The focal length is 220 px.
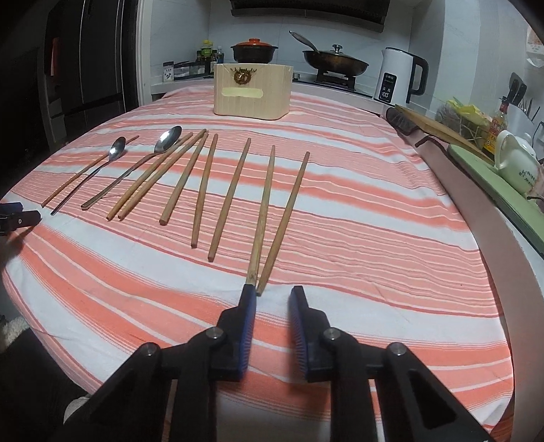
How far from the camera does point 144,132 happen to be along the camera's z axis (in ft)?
1.213

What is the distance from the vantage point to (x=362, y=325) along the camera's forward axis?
112mm

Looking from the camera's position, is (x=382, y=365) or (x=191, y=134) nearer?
(x=382, y=365)

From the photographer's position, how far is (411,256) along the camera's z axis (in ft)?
0.526

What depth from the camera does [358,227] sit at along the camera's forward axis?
0.186 metres

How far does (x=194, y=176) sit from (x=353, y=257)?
0.602 feet

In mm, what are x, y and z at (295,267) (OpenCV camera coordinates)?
(16, 31, 147)

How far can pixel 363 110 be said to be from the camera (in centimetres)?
68.7

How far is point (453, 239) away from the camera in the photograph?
17.6 cm

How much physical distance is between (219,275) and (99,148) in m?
0.402

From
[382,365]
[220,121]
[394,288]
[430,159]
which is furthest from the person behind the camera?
[220,121]

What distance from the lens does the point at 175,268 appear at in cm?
13.7

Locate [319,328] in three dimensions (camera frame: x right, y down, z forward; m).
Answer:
(0.020, 0.045, 0.082)

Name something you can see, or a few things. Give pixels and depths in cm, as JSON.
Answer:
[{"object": "wooden box", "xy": [253, 90], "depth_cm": 39.9}]

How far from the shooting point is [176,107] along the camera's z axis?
54.0 cm

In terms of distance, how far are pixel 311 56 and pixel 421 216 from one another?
0.949 m

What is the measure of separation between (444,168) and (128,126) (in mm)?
644

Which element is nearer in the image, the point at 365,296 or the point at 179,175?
the point at 365,296
